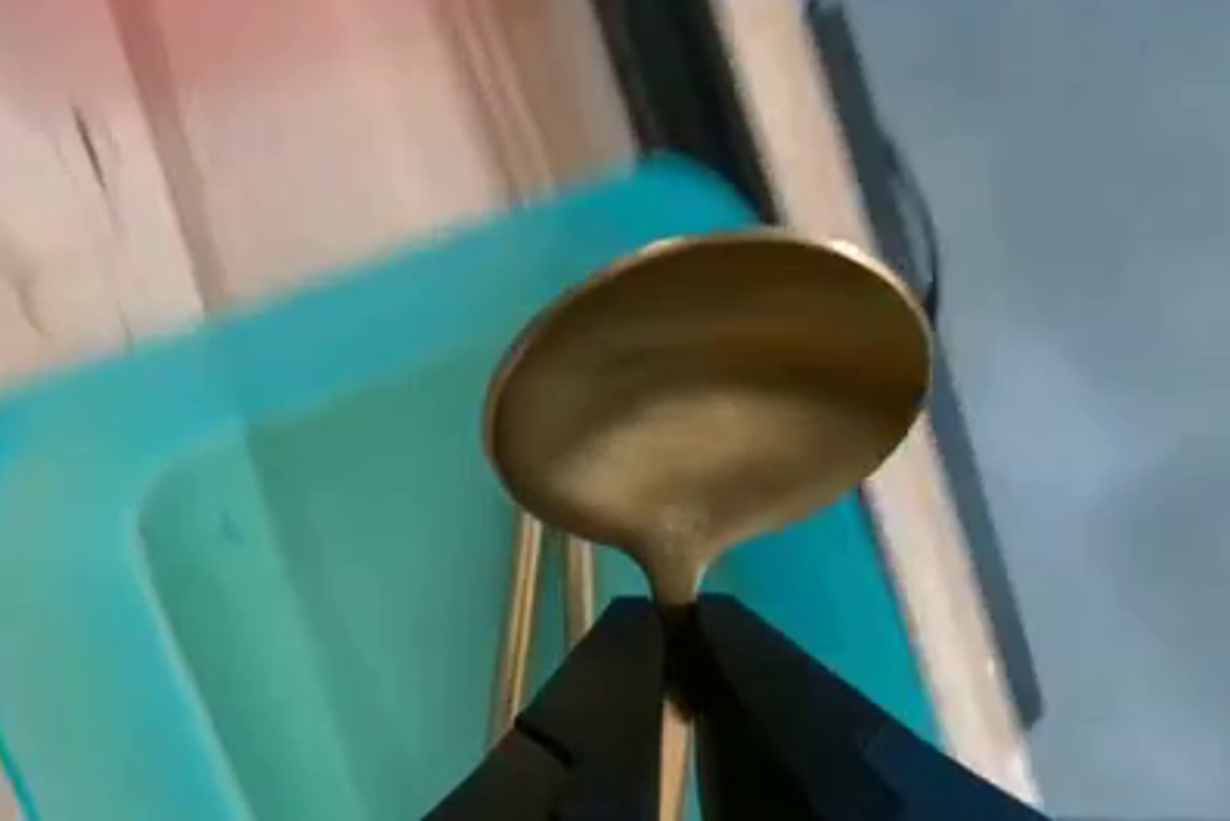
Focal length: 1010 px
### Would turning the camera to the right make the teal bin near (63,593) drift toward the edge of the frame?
yes

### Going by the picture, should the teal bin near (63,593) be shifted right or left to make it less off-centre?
right

